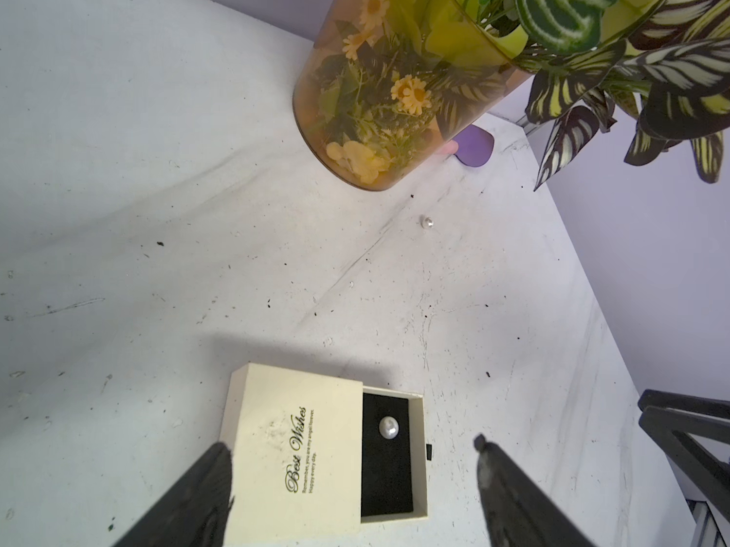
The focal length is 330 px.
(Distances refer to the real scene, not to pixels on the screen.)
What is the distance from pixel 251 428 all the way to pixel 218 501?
3.64 inches

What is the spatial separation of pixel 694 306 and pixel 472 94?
574 mm

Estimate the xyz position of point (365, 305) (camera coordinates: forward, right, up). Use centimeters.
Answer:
(29.4, 0.0, -2.7)

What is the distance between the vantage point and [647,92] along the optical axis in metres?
0.21

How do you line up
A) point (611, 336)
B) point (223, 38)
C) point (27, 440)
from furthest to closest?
point (611, 336) → point (223, 38) → point (27, 440)

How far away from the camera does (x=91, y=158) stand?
205 millimetres

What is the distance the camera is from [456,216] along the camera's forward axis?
431mm

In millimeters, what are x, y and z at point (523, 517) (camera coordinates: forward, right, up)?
(71, 34, -49)

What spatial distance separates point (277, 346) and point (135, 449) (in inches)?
3.73

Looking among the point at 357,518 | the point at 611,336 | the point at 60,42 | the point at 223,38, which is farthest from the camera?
the point at 611,336

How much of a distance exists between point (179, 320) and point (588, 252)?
0.72 meters

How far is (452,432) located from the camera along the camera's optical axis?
0.30m

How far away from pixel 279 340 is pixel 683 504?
2.298 ft

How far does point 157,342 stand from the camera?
0.632ft

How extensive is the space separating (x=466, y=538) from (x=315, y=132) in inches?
14.04

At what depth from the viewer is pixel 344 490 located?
19.1 centimetres

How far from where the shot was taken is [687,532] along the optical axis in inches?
19.66

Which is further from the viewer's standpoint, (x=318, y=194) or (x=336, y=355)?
(x=318, y=194)

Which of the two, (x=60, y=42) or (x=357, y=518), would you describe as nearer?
(x=357, y=518)

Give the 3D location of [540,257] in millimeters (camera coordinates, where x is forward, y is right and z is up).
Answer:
(537, 284, 24)

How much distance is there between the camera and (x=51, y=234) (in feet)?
0.59

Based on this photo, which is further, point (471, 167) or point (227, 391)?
point (471, 167)

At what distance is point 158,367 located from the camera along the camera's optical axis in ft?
0.62
